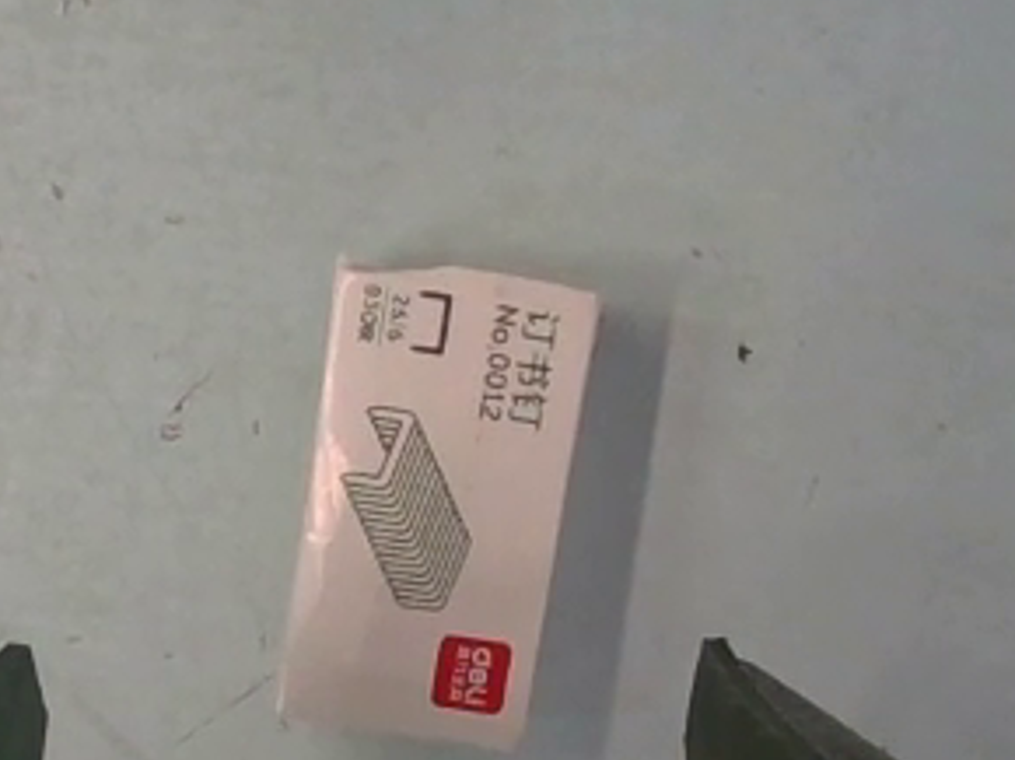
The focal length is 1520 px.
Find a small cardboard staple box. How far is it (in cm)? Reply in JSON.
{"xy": [456, 341], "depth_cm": 17.1}
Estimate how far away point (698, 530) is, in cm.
18.9
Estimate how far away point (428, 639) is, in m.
0.174
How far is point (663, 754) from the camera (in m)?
0.192
